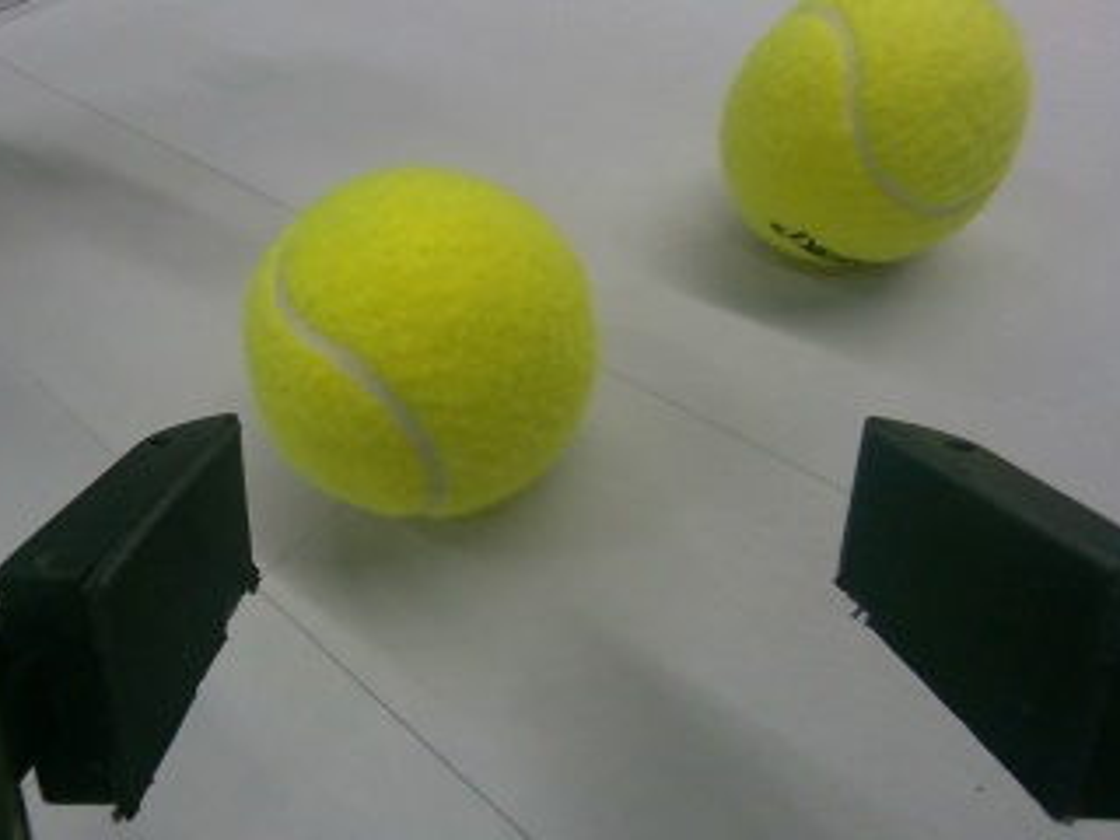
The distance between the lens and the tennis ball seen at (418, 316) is 4.7 inches.
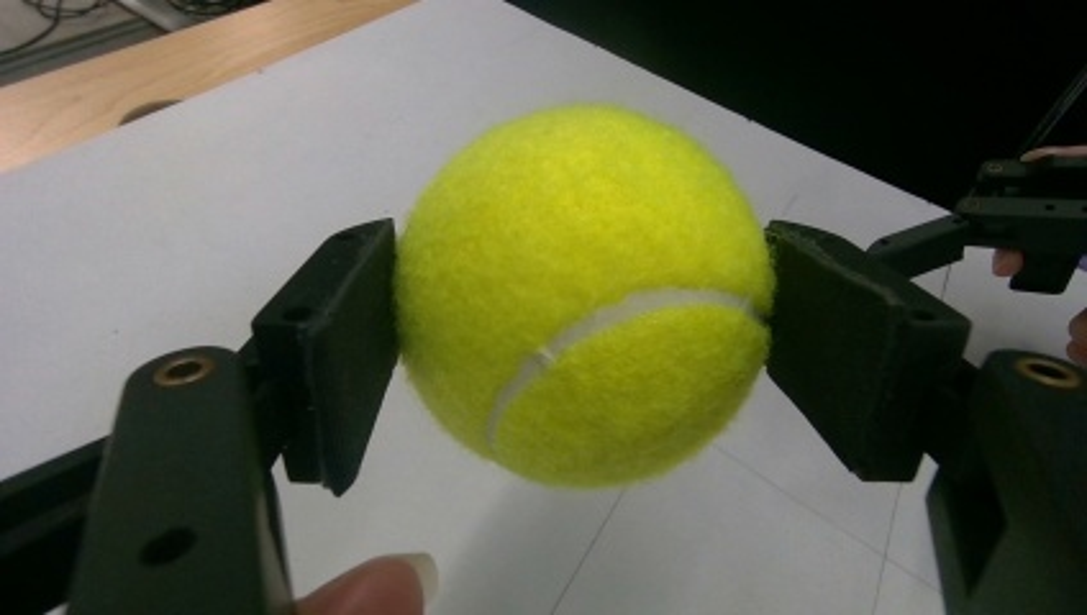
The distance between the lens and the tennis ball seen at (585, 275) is 2.6 inches.
